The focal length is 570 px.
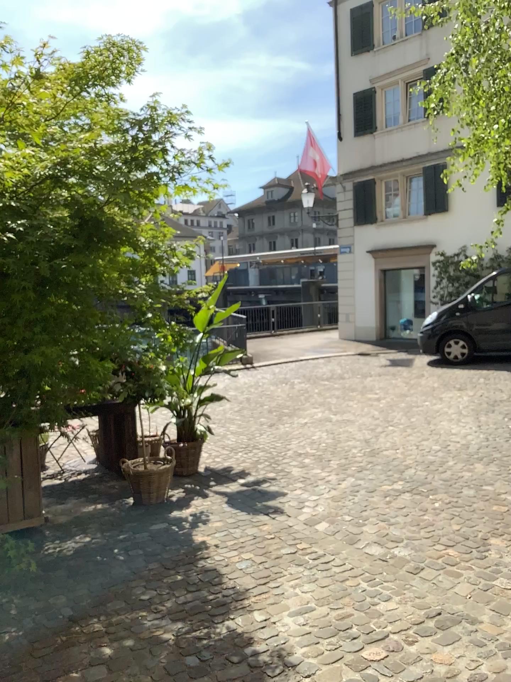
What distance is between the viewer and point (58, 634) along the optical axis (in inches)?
104

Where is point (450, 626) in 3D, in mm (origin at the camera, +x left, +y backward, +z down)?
(-875, -2592, 1298)

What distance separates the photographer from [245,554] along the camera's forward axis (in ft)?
11.4

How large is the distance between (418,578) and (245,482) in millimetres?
2048

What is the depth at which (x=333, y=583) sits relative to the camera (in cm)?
305

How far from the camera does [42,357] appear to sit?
9.07 feet

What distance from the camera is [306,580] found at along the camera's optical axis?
3096 millimetres

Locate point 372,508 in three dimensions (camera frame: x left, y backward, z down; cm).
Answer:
(-83, -410, 122)

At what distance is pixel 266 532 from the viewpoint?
380 cm

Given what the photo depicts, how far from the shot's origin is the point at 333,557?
11.1ft

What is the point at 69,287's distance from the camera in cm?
285

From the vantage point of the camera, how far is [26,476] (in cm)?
392

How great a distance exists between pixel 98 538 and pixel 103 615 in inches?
41.6

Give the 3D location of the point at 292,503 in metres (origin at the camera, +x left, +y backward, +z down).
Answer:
(-0.27, -4.32, 1.24)

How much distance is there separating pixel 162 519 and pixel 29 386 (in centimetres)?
167
